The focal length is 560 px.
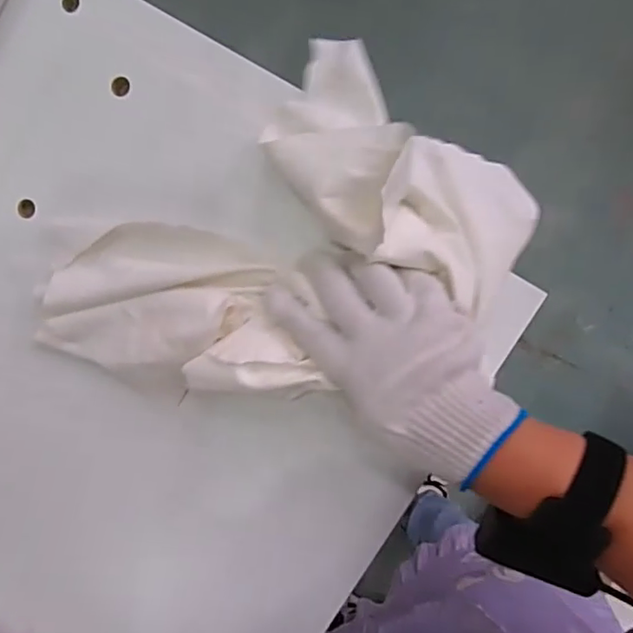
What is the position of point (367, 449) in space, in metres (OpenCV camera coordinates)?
(0.036, 0.094, 0.393)

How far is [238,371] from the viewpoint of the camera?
1.170ft

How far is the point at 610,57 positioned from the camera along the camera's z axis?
1225 millimetres

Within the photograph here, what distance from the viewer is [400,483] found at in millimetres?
387

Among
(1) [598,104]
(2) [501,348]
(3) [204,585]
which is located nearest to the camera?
(2) [501,348]

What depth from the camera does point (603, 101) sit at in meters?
1.223

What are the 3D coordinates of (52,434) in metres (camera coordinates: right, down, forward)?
(-0.209, 0.094, 0.441)

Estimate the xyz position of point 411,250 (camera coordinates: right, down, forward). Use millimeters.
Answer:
(59, -42, 349)

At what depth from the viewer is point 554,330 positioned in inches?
47.75

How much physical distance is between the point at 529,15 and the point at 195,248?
1.262 metres

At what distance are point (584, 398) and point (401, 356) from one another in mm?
1025

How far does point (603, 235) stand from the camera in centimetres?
120.3

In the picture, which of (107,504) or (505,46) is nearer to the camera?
(107,504)

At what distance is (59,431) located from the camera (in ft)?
1.444

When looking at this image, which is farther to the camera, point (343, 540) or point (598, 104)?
point (598, 104)

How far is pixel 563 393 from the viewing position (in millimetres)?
1203

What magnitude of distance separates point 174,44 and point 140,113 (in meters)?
0.055

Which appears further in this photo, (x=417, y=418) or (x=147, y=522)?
(x=147, y=522)

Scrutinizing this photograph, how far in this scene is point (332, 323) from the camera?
0.352 meters

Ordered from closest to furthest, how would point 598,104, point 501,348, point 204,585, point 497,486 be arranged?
1. point 497,486
2. point 501,348
3. point 204,585
4. point 598,104

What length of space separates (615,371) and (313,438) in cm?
102.3

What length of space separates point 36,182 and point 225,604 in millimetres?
348

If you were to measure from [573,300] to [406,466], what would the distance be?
97.0cm
